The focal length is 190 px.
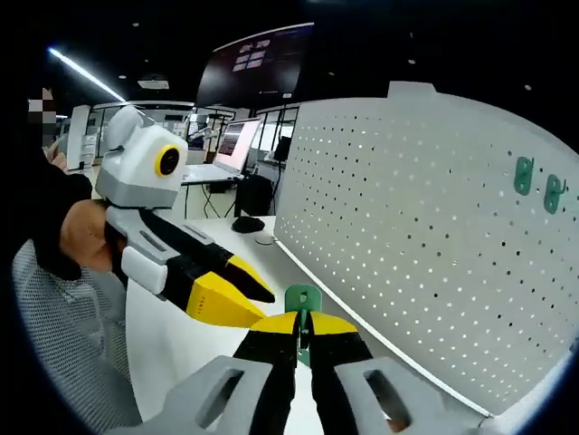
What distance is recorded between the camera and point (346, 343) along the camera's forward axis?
2.70 inches

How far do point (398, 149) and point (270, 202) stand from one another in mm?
2464

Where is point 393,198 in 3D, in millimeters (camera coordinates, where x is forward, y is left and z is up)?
(250, -133, 35)

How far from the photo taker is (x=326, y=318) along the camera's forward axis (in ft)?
0.311

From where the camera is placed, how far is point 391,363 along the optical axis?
48mm

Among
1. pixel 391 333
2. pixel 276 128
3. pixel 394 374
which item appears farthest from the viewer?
pixel 276 128

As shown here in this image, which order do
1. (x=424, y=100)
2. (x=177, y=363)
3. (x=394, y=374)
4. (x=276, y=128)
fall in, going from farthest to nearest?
(x=276, y=128)
(x=424, y=100)
(x=177, y=363)
(x=394, y=374)

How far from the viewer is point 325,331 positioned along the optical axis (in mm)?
81

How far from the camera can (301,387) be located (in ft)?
0.562

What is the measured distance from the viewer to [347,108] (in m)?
0.301

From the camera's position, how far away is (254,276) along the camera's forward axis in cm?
15.0

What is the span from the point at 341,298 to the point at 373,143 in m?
0.279

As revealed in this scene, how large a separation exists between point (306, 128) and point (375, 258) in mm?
316

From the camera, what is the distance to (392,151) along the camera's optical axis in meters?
0.244

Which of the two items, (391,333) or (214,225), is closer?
(391,333)

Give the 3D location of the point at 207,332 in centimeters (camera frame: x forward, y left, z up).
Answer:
(21.7, 13.2, -15.6)

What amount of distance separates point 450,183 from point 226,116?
5711mm

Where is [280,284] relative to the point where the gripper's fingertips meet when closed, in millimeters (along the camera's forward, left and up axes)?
(237, 51, -67)

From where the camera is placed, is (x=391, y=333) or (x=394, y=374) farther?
(x=391, y=333)

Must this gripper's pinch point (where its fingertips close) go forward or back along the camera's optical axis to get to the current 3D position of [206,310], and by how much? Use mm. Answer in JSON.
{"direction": "back", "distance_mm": 36}

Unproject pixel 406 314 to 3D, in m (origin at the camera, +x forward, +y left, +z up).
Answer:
(0.228, -0.158, -0.136)

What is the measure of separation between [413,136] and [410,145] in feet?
0.049

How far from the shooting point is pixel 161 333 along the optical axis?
0.592 ft

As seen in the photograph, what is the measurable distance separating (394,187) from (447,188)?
79 mm

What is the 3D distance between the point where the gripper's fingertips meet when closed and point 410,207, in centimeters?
18.7

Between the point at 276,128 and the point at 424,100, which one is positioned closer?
the point at 424,100

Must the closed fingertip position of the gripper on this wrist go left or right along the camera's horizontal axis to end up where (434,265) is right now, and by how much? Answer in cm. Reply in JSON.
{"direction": "right", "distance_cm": 16.4}
